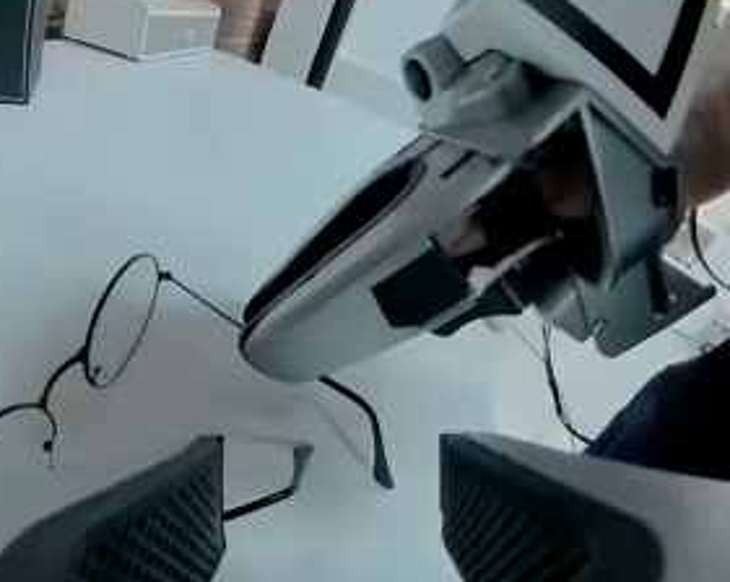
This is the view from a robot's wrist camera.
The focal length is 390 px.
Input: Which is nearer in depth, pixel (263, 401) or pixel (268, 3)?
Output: pixel (263, 401)
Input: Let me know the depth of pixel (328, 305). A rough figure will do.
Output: 131 mm
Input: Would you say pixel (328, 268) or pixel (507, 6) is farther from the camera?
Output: pixel (328, 268)
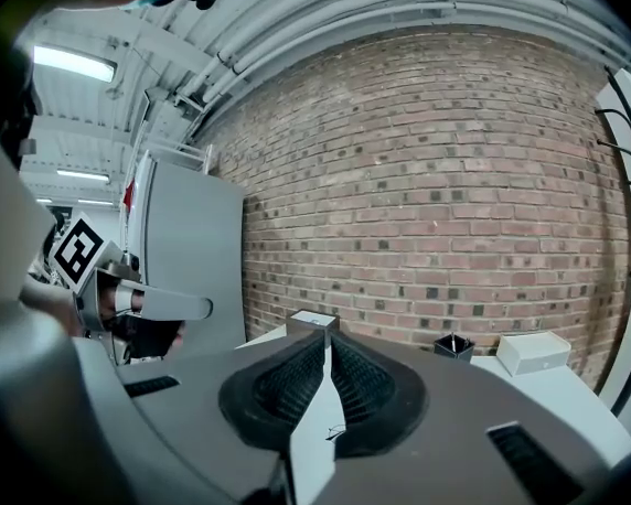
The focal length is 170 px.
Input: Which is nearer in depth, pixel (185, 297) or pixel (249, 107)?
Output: pixel (185, 297)
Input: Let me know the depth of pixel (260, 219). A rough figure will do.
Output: 945 mm
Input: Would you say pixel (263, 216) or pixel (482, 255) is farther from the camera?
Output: pixel (263, 216)
